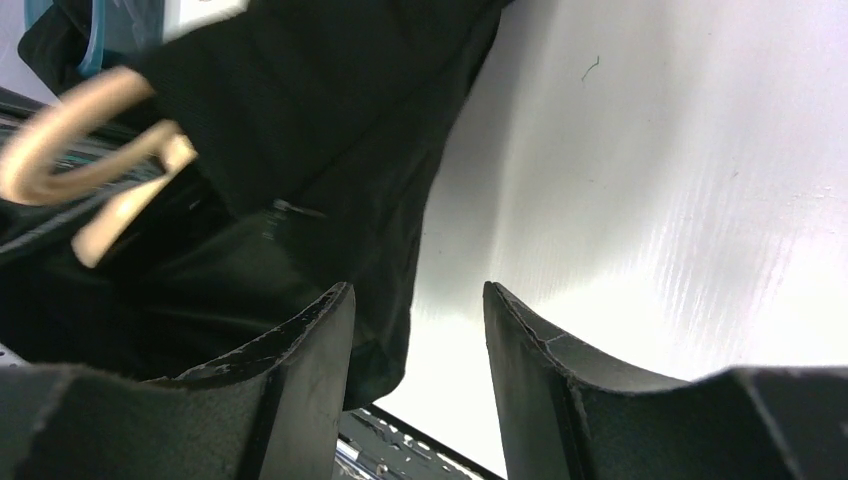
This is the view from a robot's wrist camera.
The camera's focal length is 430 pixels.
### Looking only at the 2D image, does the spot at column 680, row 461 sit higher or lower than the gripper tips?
Lower

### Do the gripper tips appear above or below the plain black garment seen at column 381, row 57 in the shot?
Below

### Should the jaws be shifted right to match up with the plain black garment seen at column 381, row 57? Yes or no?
No

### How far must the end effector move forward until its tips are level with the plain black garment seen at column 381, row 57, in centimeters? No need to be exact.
About 10 centimeters

